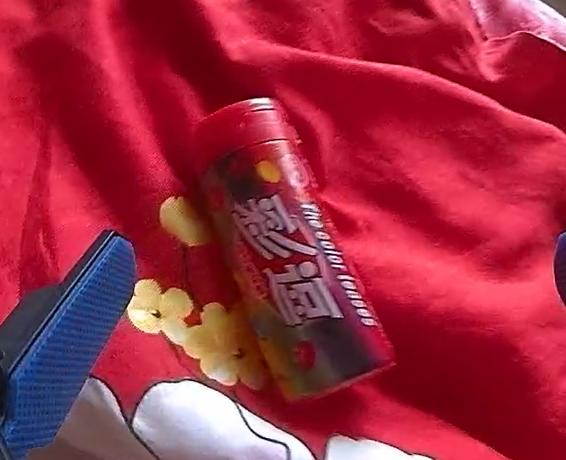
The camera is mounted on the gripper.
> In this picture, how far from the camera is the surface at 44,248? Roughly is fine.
0.14 meters.
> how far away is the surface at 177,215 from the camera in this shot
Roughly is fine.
0.16 meters.
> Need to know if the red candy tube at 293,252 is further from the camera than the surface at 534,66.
No.
